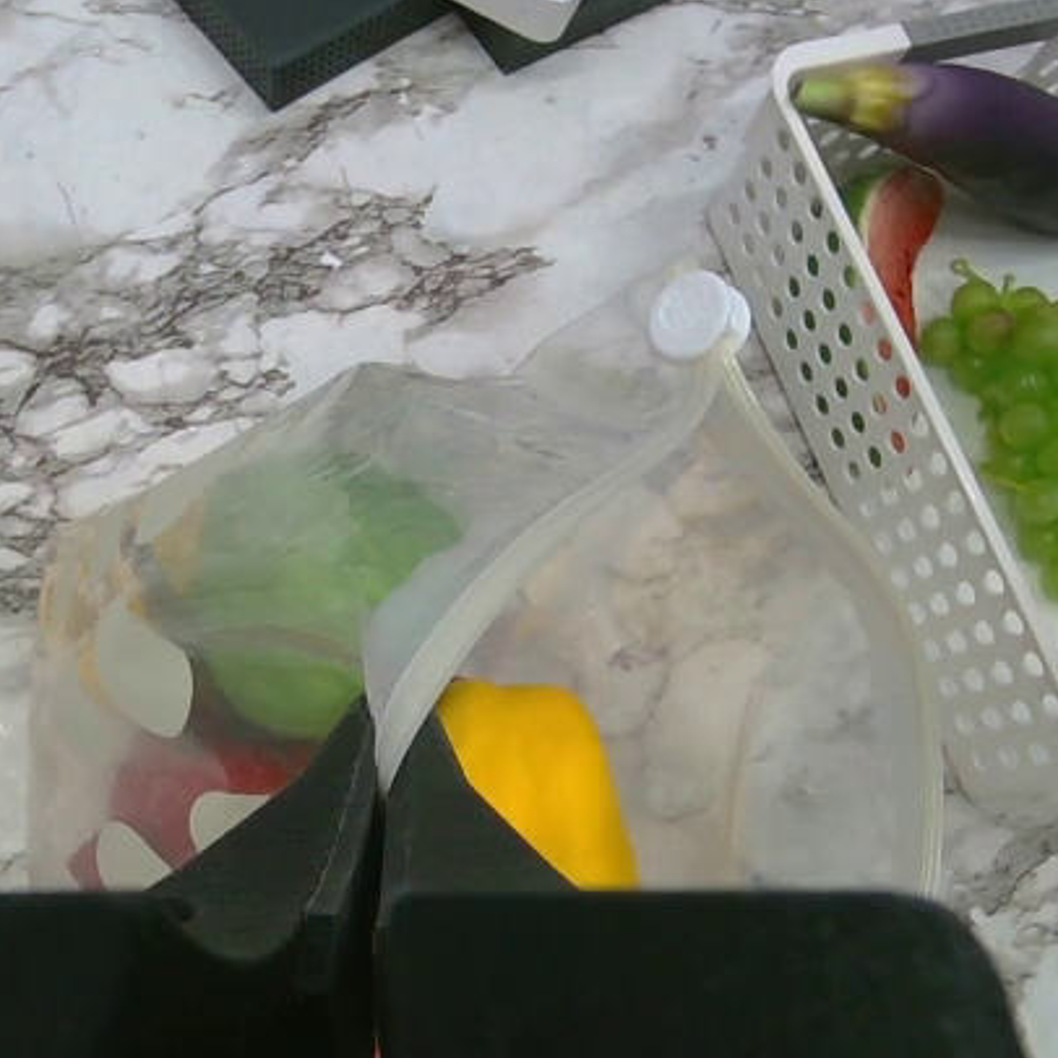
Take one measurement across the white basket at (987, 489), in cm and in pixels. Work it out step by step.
True size ≈ 30.6 cm
Edges: (987, 9), (987, 803)
Apparent size = 803 − 9 = 794 px
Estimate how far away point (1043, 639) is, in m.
0.327
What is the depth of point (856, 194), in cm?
40.9
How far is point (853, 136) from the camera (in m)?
0.392
